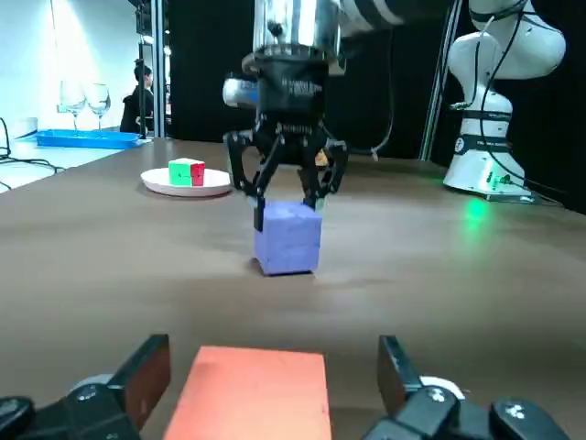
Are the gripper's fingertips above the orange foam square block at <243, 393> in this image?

Yep

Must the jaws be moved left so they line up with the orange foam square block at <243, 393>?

Yep

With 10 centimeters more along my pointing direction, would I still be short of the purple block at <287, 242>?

Yep

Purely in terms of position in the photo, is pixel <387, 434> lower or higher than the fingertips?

Lower

